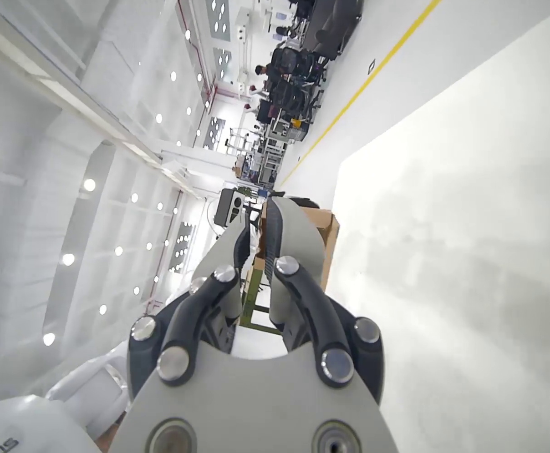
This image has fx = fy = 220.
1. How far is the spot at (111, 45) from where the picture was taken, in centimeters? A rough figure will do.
295 centimeters
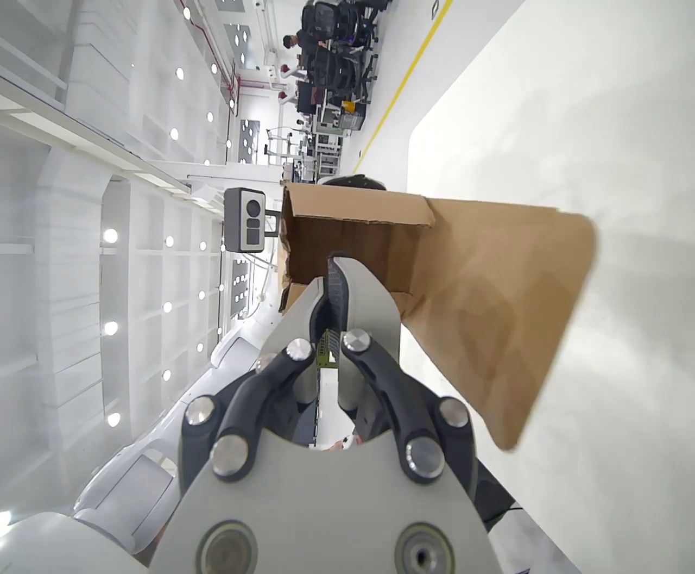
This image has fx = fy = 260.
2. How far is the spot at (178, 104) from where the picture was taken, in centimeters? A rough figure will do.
442 centimeters
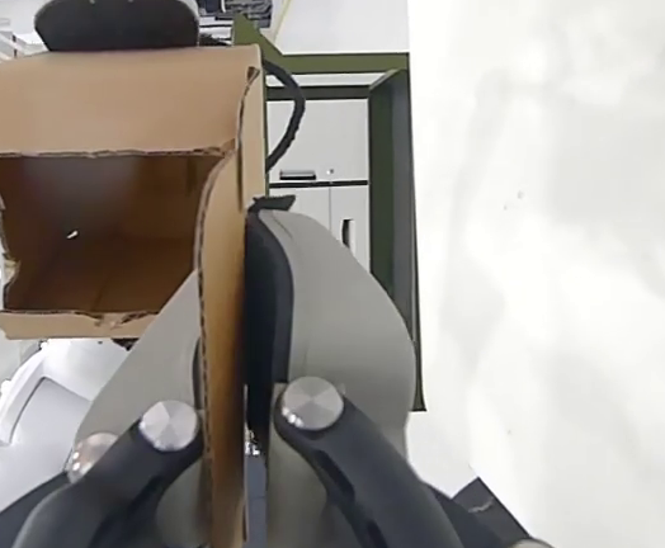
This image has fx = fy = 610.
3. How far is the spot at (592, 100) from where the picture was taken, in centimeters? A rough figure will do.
35 centimeters
